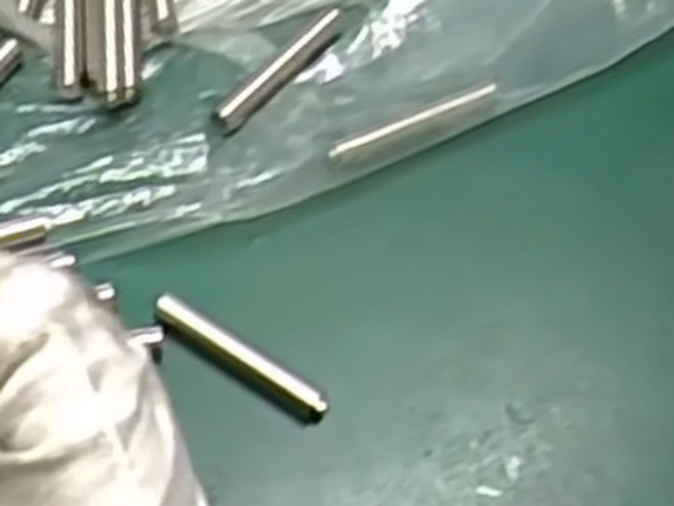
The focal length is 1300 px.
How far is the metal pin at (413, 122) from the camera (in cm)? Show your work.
Opposite edges: (329, 159), (497, 93)
Actual span ≈ 4.7 cm
Apparent span = √((497 - 329)² + (159 - 93)²) = 180 px
Distance = focal length × actual span / apparent span = 1300 × 4.7 / 180 = 33.9 cm
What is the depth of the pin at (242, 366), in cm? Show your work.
Opposite edges: (155, 302), (325, 414)
Actual span ≈ 4.9 cm
Apparent span = √((325 - 155)² + (414 - 302)²) = 204 px
Distance = focal length × actual span / apparent span = 1300 × 4.9 / 204 = 31.2 cm
